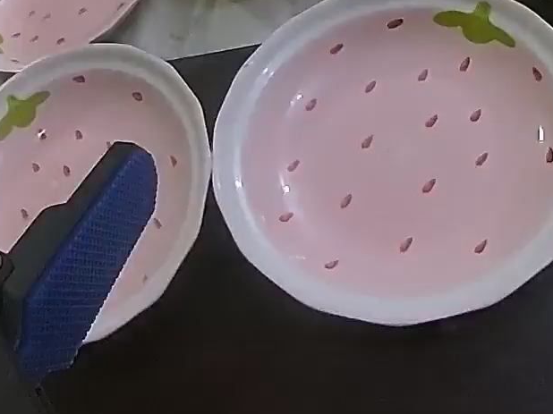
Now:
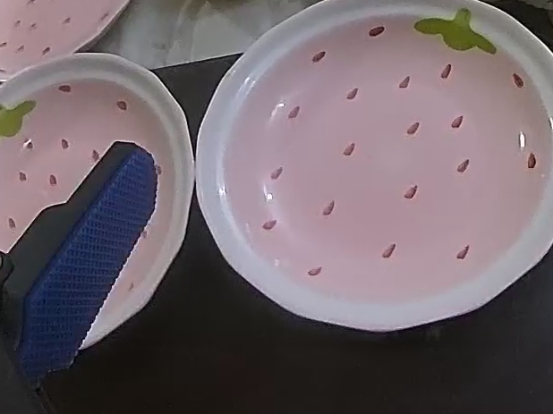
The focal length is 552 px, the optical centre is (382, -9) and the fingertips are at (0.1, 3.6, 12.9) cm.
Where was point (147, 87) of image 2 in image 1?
[163, 77]
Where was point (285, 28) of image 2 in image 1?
[303, 19]
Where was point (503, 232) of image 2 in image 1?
[521, 227]
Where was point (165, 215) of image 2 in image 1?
[179, 208]
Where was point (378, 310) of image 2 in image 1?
[395, 304]
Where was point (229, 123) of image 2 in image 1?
[246, 115]
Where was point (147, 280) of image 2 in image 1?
[160, 273]
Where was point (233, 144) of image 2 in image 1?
[249, 136]
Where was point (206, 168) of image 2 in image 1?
[222, 160]
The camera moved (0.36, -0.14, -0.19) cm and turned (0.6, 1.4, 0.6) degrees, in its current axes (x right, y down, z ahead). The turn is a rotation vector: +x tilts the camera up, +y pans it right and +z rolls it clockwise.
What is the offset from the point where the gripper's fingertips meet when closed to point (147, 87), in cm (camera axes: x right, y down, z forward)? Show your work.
Same point in image 1: (163, 77)
Lens distortion: too large to triangulate
Estimated depth ≈ 30.8 cm
Right of the camera ≈ -14.2 cm
Down from the camera ≈ 5.7 cm
Offset = (right, down, depth) − fingertips = (-14.2, 5.7, 30.8) − (0.1, 3.6, 12.9) = (-14.3, 2.1, 17.9) cm
Between the fingers? no
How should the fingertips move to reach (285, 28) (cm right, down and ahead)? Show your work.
Same point in image 1: (303, 19)
Lens distortion: small
Without the rotation = (303, 19) rotated by (-0.6, -1.4, -0.6) degrees = (289, 26)
Parallax in x = 289 − 285 = 4 px, too small to triangulate
Estimated depth ≈ 32.6 cm
Right of the camera = (x − centre x) × depth / focal length = (285 − 382) × 32.6 / 552 = -5.7 cm
Down from the camera = (y − centre y) × depth / focal length = (28 − (-9)) × 32.6 / 552 = 2.2 cm
Offset = (right, down, depth) − fingertips = (-5.7, 2.2, 32.6) − (0.1, 3.6, 12.9) = (-5.8, -1.4, 19.7) cm
Between the fingers? no
